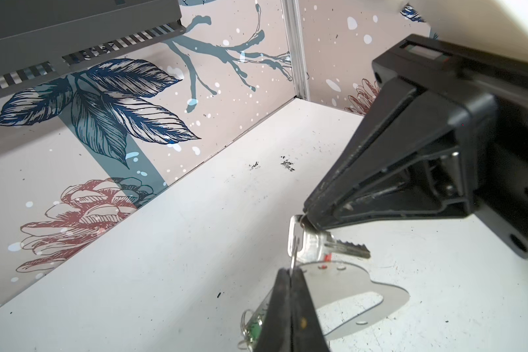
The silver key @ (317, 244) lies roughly 34 millimetres from the fingertips.
